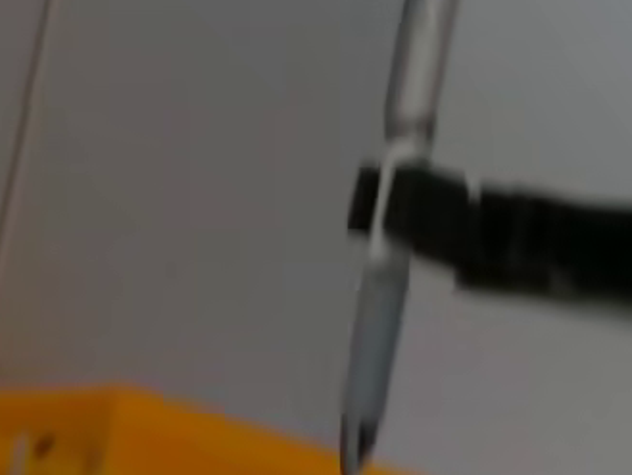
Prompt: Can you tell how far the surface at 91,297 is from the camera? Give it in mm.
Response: Approximately 596 millimetres

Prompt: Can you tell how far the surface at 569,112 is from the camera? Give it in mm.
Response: Approximately 823 millimetres

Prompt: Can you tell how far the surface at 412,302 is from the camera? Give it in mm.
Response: Approximately 870 millimetres

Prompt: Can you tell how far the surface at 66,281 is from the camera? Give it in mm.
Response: Approximately 577 millimetres

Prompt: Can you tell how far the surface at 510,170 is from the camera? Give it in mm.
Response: Approximately 841 millimetres

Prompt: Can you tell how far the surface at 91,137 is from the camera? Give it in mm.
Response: Approximately 571 millimetres

